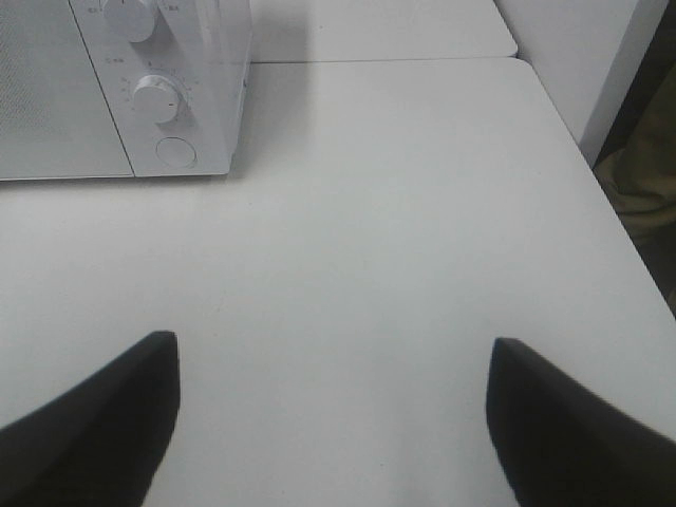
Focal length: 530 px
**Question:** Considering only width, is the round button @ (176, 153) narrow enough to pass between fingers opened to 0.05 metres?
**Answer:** yes

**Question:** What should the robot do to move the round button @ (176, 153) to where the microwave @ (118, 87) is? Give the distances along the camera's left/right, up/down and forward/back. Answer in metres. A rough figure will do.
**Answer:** left 0.03 metres / up 0.05 metres / back 0.05 metres

